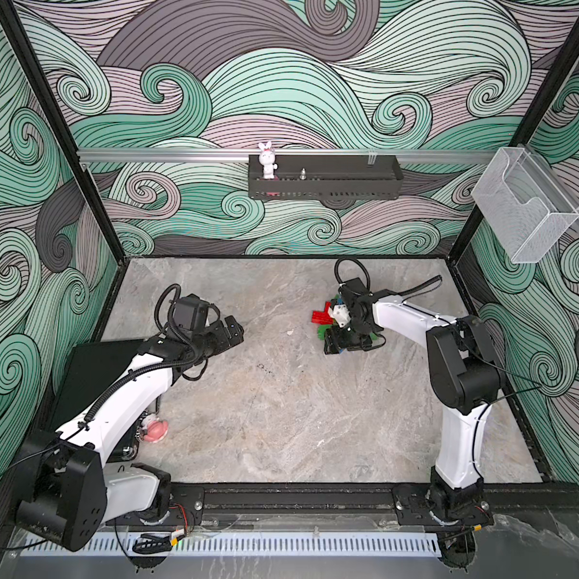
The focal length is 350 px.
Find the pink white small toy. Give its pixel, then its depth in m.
(152, 429), 0.827 m
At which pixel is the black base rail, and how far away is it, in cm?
(475, 499), 65.2 cm
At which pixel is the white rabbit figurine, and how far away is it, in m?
(267, 158), 0.907 m
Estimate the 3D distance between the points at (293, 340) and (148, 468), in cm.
50.2
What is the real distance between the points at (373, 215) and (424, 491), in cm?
78.8
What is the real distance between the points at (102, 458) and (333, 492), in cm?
54.4
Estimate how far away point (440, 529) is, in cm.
72.4
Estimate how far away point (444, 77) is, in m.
0.841
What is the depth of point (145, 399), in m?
0.522
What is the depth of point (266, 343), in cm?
102.4
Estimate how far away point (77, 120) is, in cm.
91.0
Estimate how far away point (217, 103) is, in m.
0.881
